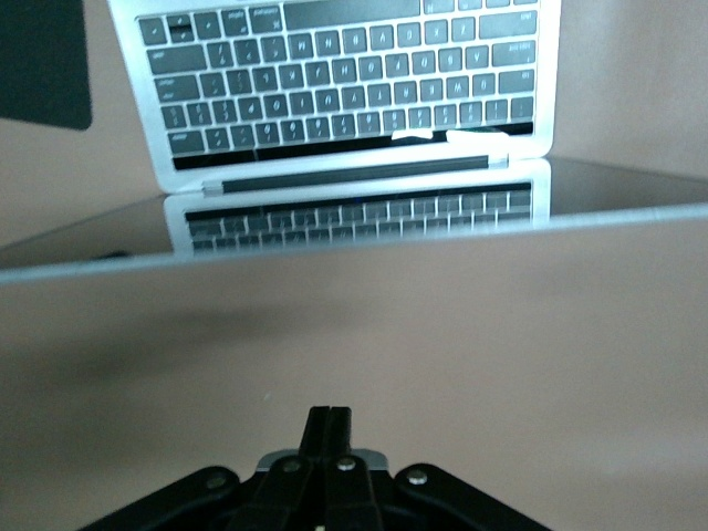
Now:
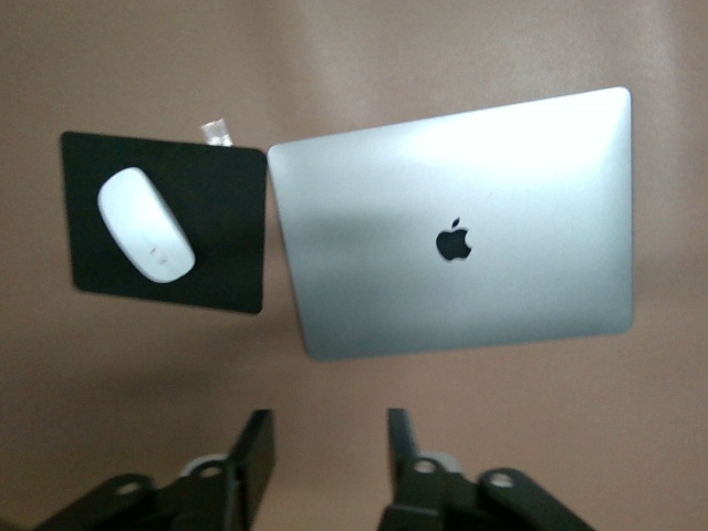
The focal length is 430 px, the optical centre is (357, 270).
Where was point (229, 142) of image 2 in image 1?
out of view
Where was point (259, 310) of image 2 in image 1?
[89, 123]
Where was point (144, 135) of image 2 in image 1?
out of view
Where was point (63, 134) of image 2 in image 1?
out of view
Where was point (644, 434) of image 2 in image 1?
[557, 284]
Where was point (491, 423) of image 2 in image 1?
[390, 275]
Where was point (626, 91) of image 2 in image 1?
out of view
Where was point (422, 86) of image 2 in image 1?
out of view
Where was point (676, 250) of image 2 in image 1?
[609, 49]
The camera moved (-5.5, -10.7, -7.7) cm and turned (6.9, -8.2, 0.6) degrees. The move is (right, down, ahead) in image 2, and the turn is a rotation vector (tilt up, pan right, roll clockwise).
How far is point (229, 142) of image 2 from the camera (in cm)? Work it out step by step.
In image 1: out of view, so can't triangulate
Depth ≈ 38.9 cm
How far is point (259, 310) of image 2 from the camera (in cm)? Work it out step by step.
In image 1: (89, 123)
Lens distortion: small
With the camera's turn undone = (89, 123) rotated by (-6.9, 8.2, -0.6) degrees = (173, 189)
Disparity in y = 189 − 310 = -121 px
Pixels from centre = 189 − 270 = -81 px
Depth = (focal length × move down − pixels from centre × move ahead) / disparity = (430 × (-10.7) − (-81) × (-7.7)) / (-121) = (-4601 − 623.7) / (-121) = -5224.7 / (-121) = 43.2 cm
